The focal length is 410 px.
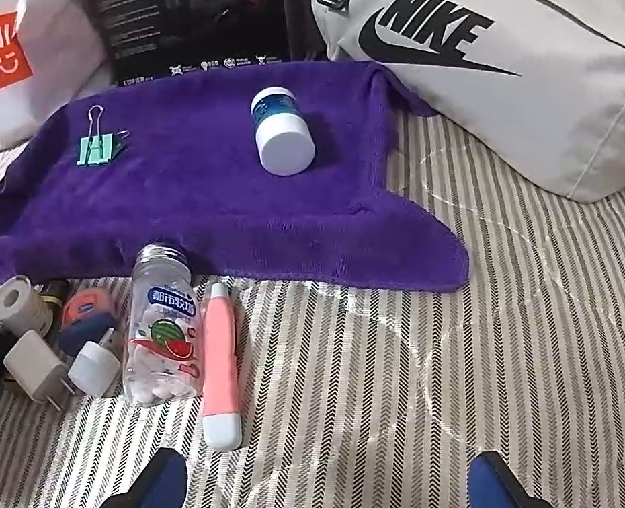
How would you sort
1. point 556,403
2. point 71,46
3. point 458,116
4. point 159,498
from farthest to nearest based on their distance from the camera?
point 71,46, point 458,116, point 556,403, point 159,498

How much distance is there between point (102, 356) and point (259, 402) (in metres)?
0.08

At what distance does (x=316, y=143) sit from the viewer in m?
0.30

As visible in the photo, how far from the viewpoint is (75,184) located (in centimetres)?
31.4

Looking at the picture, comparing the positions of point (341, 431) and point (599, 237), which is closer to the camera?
point (341, 431)

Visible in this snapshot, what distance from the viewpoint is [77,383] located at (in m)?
0.18

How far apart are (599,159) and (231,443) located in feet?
0.87

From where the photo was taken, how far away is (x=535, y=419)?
156 mm

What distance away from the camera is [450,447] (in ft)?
0.50

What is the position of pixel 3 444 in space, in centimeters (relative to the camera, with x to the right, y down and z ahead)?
(-18.2, 9.7, 17.1)

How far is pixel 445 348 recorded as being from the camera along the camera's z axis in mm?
186

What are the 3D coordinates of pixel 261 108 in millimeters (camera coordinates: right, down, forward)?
(-36, -105, 282)

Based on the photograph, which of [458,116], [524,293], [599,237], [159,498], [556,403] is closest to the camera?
[159,498]

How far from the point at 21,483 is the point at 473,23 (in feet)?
1.25

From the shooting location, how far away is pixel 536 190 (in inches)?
10.26

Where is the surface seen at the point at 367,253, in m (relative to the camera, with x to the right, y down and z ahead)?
(0.027, -0.001, 0.199)

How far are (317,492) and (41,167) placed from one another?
1.224ft

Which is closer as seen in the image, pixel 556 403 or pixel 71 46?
pixel 556 403

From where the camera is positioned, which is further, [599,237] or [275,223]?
[599,237]

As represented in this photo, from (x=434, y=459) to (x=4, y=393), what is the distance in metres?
0.25

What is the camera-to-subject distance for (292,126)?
259 millimetres

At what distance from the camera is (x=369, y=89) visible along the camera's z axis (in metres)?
0.31

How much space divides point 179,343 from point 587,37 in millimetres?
274
